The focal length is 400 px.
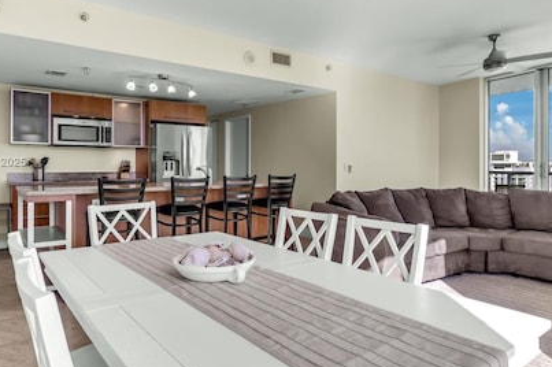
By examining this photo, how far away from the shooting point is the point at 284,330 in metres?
1.08

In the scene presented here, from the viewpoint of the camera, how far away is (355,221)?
202 cm

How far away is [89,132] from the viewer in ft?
19.3

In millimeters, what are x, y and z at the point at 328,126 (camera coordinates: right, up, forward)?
(741, 807, 5517)

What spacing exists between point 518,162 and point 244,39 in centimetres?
452

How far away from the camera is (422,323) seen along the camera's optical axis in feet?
3.63

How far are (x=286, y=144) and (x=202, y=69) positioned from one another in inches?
94.0

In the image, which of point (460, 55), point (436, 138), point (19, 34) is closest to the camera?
point (19, 34)

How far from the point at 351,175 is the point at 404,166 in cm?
125

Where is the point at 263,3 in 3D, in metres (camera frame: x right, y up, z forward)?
(-0.10, 1.57, 3.38)

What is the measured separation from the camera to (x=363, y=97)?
5.72m

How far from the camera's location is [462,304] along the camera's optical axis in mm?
1252

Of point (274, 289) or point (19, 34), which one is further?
point (19, 34)

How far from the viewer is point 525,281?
384 cm

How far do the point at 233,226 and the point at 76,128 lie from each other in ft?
9.05

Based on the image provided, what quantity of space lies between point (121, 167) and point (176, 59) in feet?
9.85

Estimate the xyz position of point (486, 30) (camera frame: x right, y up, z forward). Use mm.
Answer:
(2209, 1599, 3991)

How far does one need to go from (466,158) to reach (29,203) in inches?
235

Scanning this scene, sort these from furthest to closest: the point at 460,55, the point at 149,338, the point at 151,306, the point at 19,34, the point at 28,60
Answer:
1. the point at 460,55
2. the point at 28,60
3. the point at 19,34
4. the point at 151,306
5. the point at 149,338

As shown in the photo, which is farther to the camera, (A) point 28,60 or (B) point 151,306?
(A) point 28,60

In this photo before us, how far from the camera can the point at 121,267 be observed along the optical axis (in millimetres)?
1698

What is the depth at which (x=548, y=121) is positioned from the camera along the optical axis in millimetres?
5507

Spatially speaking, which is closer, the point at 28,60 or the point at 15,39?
the point at 15,39
